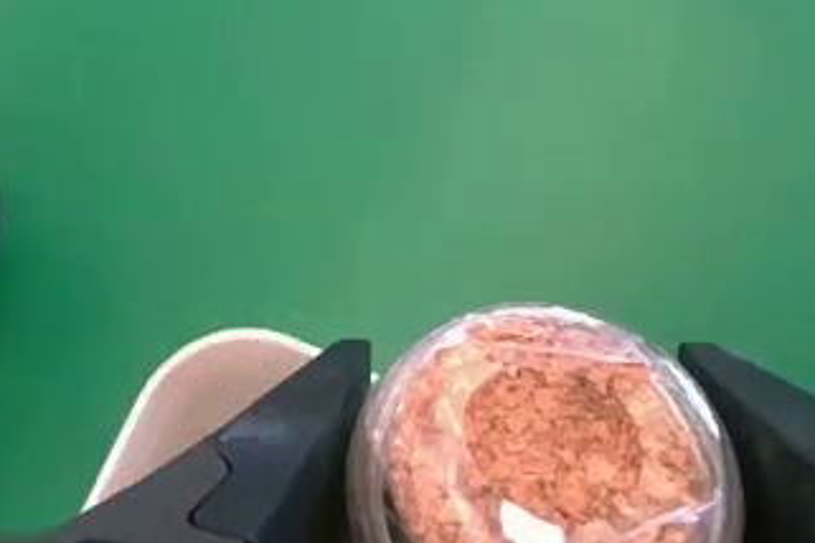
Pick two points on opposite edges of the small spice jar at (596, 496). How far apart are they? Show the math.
Physical span ≈ 3.7 cm
Edge pixels: (349, 496), (740, 496)
Span in the image = 740 - 349 = 391 px
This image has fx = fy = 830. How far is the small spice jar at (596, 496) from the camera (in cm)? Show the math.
Depth = focal length · physical span / span in the image = 830 · 3.7 / 391 = 7.9 cm
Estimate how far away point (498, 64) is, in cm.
27.5
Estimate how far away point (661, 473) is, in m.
0.07
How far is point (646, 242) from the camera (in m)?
0.25
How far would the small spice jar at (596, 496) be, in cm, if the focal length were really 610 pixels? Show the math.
Depth = focal length · physical span / span in the image = 610 · 3.7 / 391 = 5.8 cm
